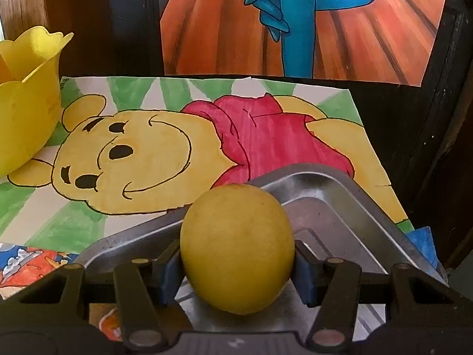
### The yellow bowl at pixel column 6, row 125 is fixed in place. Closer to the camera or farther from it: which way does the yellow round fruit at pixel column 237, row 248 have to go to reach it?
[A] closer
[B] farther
B

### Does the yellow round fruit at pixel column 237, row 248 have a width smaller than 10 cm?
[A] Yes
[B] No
A

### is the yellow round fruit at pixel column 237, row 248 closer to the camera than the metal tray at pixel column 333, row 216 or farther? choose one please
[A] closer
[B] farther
A

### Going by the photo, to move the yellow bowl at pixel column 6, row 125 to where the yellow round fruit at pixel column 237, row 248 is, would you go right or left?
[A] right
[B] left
A

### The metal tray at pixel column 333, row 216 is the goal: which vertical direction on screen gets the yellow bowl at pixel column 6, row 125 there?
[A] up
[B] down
B

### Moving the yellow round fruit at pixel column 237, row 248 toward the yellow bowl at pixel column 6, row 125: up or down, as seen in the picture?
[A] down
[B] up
B

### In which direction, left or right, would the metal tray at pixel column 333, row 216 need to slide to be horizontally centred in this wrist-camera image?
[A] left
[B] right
A

